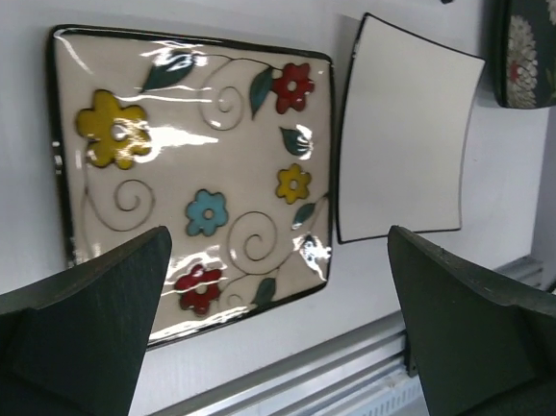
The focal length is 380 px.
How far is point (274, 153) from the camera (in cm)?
30.5
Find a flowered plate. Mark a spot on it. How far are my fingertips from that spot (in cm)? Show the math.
Where the fingertips would meet: at (277, 234), depth: about 14.9 cm
Flowered plate: at (195, 136), depth: about 26.6 cm
Forward = object depth - fingertip depth = 26.6 - 14.9 = 11.7 cm
Right of the fingertips: about -5.9 cm
Down from the fingertips: about -5.6 cm
Straight-line distance = sqrt(forward^2 + right^2 + down^2) = sqrt(11.7^2 + (-5.9)^2 + (-5.6)^2) = 14.2 cm
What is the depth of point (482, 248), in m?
0.57
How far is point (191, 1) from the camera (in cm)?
27.0
